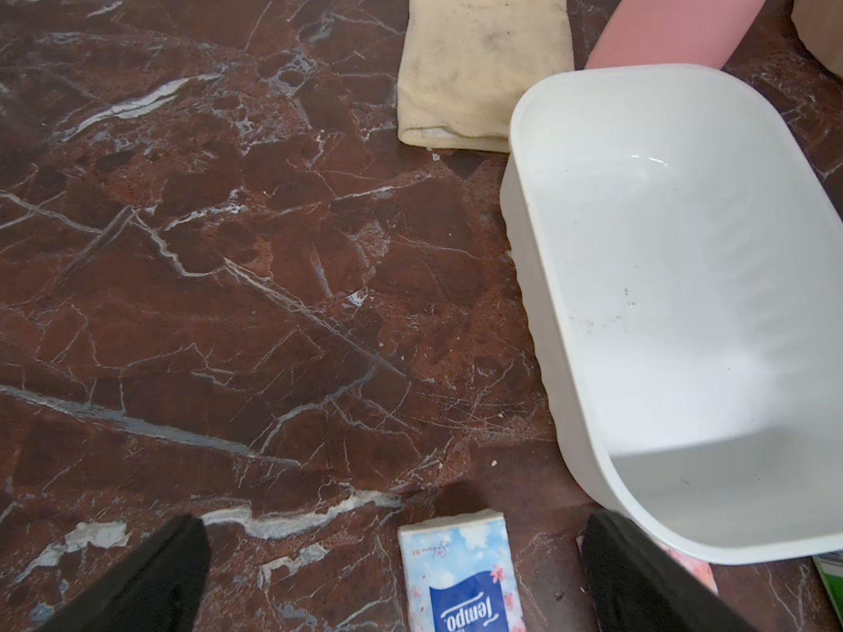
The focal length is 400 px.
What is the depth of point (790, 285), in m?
0.23
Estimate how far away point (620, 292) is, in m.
0.26
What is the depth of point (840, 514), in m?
0.17
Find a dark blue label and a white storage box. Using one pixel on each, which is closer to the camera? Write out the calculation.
Dark blue label: pixel (469, 614), depth ≈ 17.7 cm
White storage box: pixel (748, 410), depth ≈ 23.7 cm
Compare the depths: 17.7 < 23.7
Answer: dark blue label
